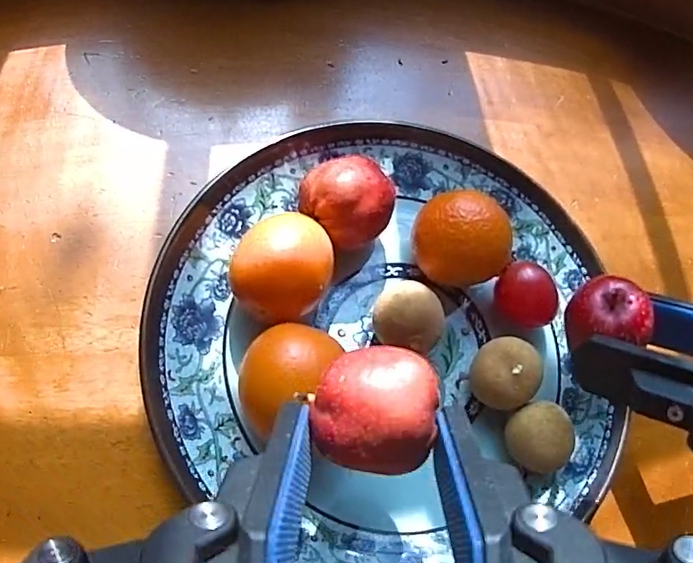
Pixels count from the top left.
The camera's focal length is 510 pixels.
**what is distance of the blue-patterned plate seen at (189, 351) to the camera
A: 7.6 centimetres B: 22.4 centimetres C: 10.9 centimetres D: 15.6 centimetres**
D

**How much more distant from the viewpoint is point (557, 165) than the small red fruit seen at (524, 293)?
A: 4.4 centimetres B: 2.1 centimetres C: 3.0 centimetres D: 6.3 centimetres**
D

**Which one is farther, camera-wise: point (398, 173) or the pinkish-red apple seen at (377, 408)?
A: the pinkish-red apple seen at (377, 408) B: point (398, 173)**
B

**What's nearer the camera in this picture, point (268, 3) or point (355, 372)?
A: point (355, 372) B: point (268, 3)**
A

